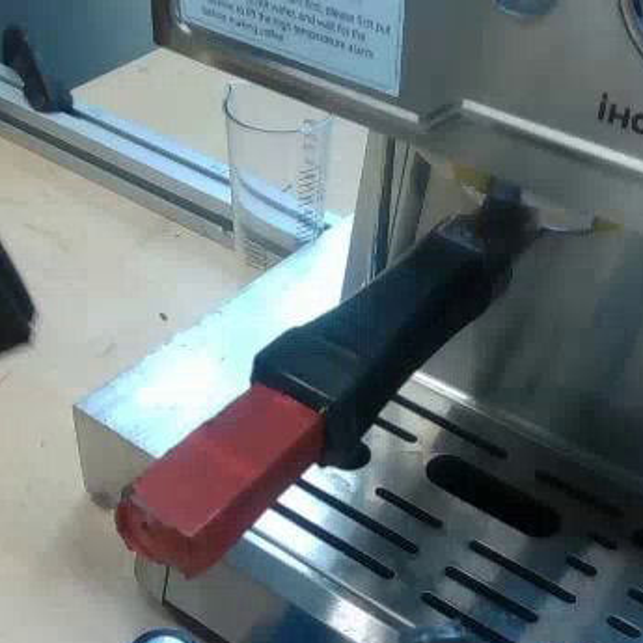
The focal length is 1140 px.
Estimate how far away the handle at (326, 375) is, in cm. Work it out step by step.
Actual span: about 3.0 cm
Endpoints: (284, 332), (373, 422)
Apparent span = sqrt((373 - 284)^2 + (422 - 332)^2) = 127 px
Distance from the camera = focal length * actual span / apparent span = 1140 * 3.0 / 127 = 26.9 cm
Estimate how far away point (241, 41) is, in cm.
29.7
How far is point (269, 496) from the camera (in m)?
0.24
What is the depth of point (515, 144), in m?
0.26
